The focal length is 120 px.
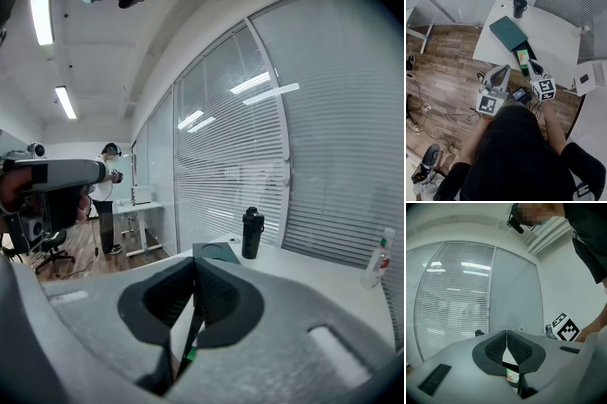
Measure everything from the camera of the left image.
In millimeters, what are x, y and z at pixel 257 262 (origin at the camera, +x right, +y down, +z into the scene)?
(228, 244, 438)

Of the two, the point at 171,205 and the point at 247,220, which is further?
the point at 171,205

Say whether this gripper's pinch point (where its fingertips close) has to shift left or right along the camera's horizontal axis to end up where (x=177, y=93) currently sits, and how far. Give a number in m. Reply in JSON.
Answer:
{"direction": "left", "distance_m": 0.258}

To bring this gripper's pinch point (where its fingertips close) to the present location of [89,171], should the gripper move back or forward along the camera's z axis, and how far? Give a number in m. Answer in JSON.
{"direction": "back", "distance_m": 0.019}

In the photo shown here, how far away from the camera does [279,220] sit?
0.55m

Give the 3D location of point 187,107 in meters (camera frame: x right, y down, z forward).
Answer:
(-0.122, -0.944, 0.998)

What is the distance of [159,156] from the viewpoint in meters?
1.61

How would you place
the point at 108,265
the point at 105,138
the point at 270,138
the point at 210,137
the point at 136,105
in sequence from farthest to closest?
the point at 105,138 → the point at 136,105 → the point at 108,265 → the point at 210,137 → the point at 270,138

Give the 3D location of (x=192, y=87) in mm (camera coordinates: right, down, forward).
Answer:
(-74, -1135, 907)

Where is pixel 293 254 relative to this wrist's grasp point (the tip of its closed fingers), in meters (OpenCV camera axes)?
(0.436, 0.190, 0.344)

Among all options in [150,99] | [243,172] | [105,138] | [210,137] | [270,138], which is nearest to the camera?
[270,138]

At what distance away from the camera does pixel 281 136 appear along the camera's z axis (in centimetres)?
47.4

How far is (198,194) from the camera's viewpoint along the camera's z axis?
3.378ft

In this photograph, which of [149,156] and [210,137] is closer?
[210,137]

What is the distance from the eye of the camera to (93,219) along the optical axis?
10.154 ft

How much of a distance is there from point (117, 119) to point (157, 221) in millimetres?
3989

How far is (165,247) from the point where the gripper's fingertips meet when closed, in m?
1.99

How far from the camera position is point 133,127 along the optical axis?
9.888ft

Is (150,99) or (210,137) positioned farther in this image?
(150,99)

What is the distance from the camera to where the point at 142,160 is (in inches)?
96.65

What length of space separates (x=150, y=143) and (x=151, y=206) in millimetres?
1208

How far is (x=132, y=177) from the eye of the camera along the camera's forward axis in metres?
3.80

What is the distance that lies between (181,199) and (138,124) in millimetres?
2749

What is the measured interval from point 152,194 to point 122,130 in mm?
3255

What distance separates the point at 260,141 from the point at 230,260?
1.949ft

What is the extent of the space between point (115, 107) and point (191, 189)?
12.902 feet

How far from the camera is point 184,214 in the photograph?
4.081ft
